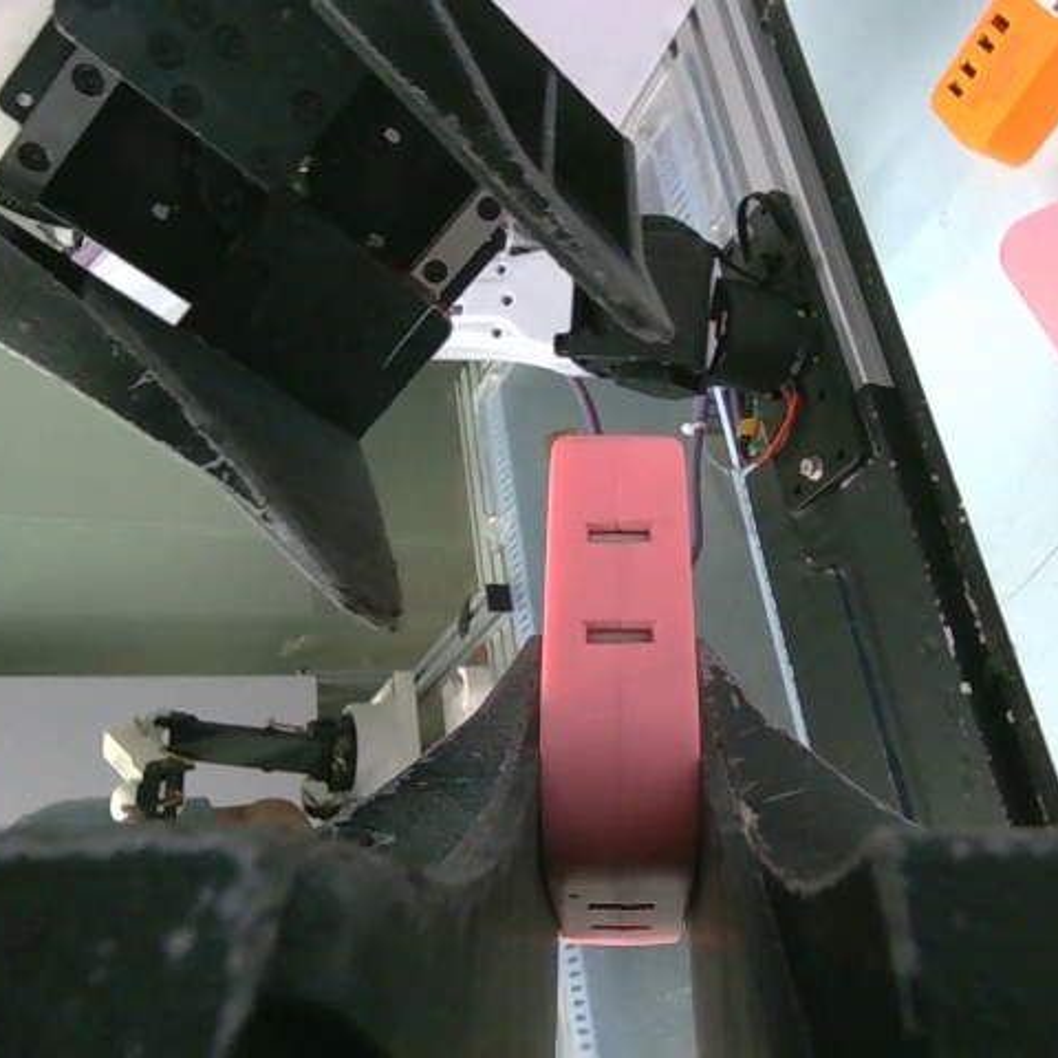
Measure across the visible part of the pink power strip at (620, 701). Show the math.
True size ≈ 6.0 cm
Endpoints: (620, 437), (620, 944)
Size in pixels = 944 − 437 = 507 px
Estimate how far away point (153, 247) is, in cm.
21.1
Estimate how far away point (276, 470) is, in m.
0.183
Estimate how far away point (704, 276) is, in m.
0.502
